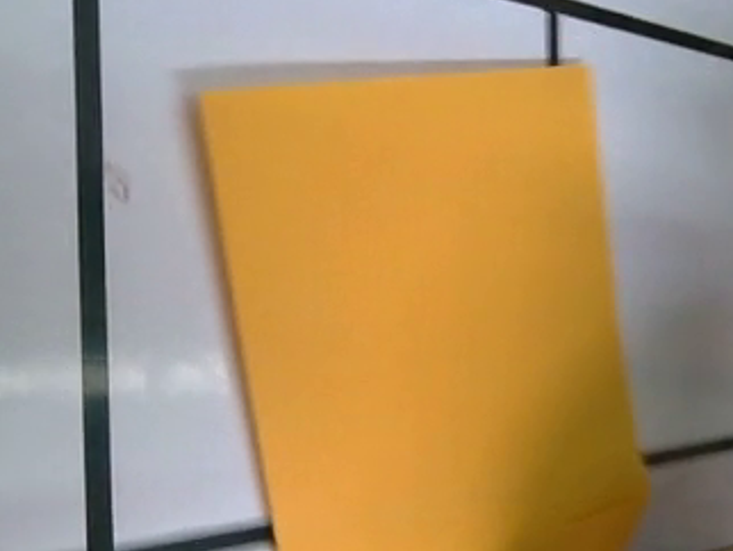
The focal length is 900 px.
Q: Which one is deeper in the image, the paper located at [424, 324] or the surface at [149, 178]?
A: the paper located at [424, 324]
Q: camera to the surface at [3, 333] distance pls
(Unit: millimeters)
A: 123 millimeters
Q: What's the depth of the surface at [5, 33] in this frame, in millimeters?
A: 125 millimeters
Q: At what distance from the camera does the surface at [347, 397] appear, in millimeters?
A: 156 millimeters
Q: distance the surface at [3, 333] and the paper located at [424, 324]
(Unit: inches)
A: 3.0 inches
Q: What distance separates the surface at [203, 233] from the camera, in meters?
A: 0.142 meters
